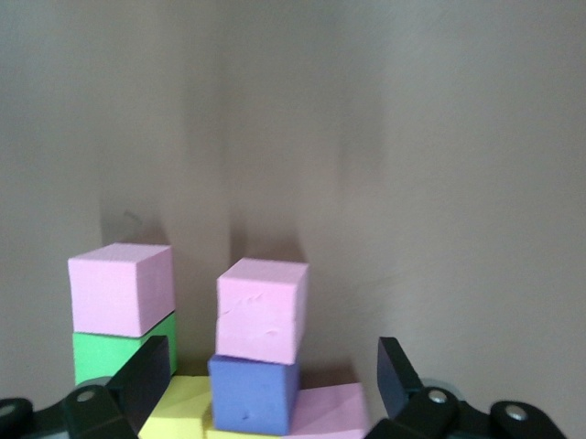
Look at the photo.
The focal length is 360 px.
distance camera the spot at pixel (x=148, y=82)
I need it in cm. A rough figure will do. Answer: 31 cm
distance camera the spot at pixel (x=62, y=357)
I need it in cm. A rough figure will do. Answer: 37 cm
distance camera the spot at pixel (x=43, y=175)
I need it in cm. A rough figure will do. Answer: 34 cm
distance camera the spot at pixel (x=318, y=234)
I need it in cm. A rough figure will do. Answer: 30 cm
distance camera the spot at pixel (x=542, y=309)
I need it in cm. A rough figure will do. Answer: 28 cm
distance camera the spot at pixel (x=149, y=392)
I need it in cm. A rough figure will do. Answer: 13 cm
